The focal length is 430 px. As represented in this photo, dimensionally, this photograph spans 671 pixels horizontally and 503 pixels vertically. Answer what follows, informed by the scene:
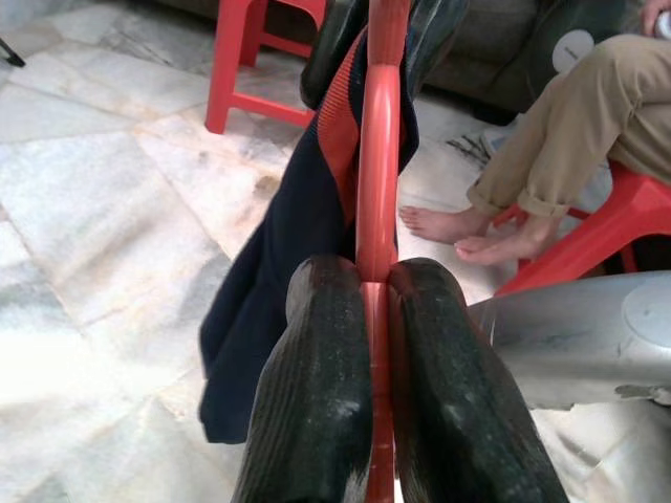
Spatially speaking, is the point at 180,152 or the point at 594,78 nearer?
the point at 594,78

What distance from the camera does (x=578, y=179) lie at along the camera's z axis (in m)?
0.845

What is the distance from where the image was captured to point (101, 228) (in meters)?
0.890

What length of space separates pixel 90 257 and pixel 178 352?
27.5 cm

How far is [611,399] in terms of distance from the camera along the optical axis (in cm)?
30.2

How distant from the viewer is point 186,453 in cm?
71.2

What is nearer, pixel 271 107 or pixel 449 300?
pixel 449 300

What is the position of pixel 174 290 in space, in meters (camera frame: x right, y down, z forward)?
(-0.341, 0.087, 0.864)

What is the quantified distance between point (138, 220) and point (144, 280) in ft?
0.495

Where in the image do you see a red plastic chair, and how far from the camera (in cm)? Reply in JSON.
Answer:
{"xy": [588, 237], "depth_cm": 86.5}

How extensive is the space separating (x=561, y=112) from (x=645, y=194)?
0.709 feet

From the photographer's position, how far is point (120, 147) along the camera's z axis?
1017 mm

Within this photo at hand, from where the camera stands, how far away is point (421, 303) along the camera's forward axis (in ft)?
0.233

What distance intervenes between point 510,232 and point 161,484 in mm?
960

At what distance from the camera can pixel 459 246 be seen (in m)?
1.096

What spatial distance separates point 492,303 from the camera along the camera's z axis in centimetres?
37.7

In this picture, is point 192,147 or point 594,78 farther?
point 192,147

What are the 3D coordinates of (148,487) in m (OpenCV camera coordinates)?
(-0.309, 0.386, 0.671)
